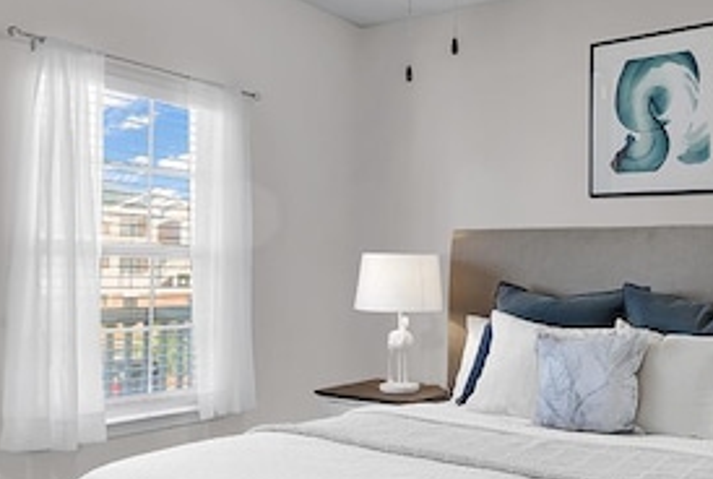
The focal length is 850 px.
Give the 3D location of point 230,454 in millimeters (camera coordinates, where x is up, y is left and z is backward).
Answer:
(-667, 378, -2718)

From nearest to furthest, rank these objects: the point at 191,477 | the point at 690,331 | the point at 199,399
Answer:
the point at 191,477
the point at 690,331
the point at 199,399

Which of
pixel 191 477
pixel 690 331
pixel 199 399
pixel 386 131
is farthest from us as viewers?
pixel 386 131

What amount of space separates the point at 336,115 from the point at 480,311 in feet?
4.75

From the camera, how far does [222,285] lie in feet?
13.8

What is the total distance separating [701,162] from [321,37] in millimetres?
2240

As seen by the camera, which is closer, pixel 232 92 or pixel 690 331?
pixel 690 331

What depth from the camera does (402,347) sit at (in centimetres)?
446

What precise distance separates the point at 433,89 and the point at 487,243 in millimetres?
965

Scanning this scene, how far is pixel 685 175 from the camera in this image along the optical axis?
3.74m

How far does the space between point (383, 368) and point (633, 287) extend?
1.78 metres

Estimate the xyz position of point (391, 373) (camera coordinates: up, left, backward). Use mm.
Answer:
(-748, -210, -4759)

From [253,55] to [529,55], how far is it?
4.60 ft

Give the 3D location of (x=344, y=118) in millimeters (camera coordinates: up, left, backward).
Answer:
(696, 47, -5026)

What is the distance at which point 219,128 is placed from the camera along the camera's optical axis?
4.25m

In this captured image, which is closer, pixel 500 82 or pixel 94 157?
pixel 94 157

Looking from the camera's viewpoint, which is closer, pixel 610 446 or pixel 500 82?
pixel 610 446

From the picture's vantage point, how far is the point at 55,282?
353cm

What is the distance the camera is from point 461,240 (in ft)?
14.7

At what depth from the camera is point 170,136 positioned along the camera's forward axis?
4190 millimetres

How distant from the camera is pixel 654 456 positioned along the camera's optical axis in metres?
2.42

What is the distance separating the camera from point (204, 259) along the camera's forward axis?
4220 millimetres

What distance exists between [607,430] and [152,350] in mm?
2167
